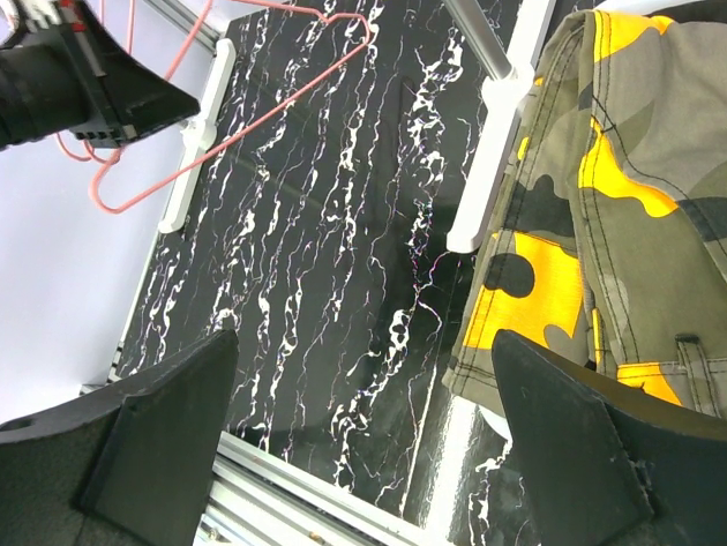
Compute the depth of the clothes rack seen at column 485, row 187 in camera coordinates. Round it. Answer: 46 centimeters.
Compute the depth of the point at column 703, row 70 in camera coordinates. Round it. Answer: 26 centimeters.
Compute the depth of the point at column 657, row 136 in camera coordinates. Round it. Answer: 28 centimeters.
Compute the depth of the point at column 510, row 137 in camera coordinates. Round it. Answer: 47 centimeters.
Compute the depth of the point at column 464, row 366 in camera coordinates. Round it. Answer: 29 centimeters.
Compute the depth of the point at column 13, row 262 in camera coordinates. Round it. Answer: 72 centimeters.
